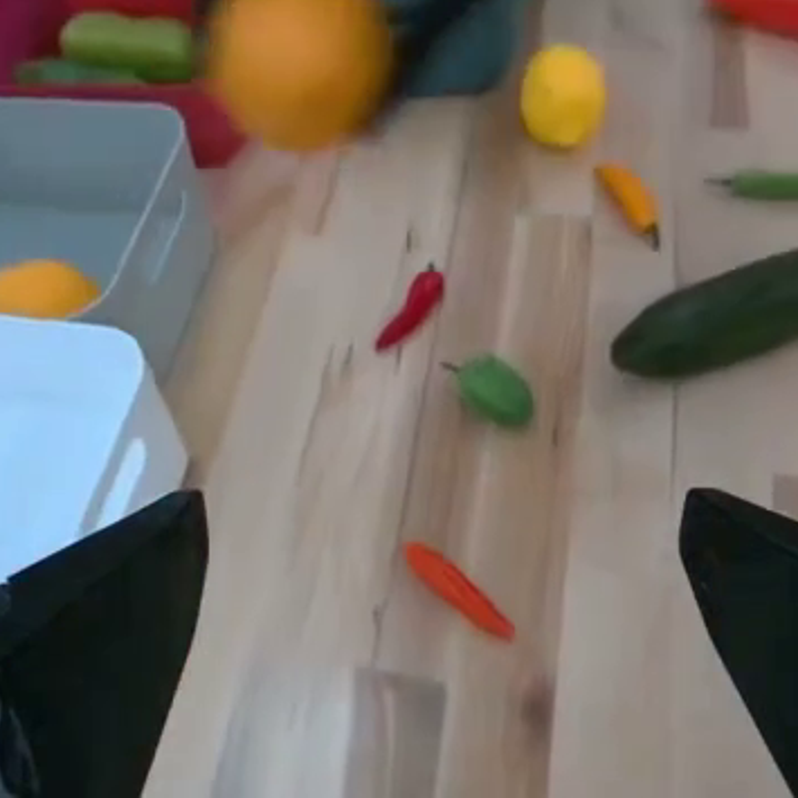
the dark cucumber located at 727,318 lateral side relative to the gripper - Right.
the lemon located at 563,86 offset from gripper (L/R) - Right 93 millimeters.
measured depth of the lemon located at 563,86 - 411 millimeters.
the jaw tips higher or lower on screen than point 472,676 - Higher.
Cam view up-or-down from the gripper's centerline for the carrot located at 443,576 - Down.
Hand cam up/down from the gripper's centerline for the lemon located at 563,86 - Up.
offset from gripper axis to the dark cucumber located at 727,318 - Right 152 millimeters, down 24 millimeters.
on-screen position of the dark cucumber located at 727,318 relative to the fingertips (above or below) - Above.
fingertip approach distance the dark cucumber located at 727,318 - 237 millimeters.
